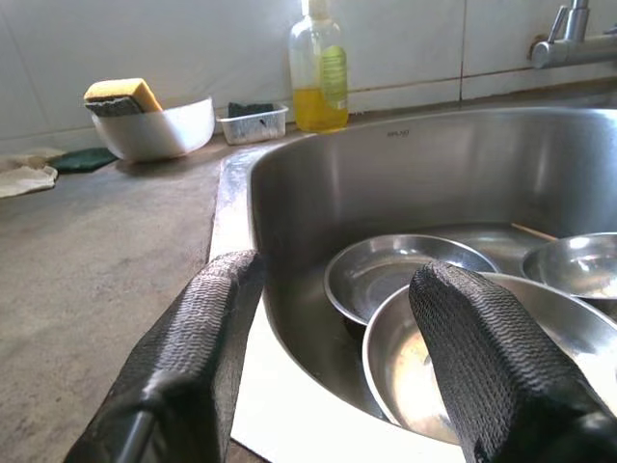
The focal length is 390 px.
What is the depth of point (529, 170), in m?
0.514
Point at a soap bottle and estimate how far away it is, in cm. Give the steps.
Position in the image: (318, 57)
Edges: (290, 66), (346, 65)
Apparent span = √((346 − 290)² + (66 − 65)²) = 56 px
Real span ≈ 6.8 cm
Depth = focal length × real span / apparent span = 390 × 6.8 / 56 = 47.4 cm
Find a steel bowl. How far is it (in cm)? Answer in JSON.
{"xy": [399, 371], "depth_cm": 29.7}
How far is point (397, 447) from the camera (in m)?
0.104
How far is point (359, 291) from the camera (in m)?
0.437
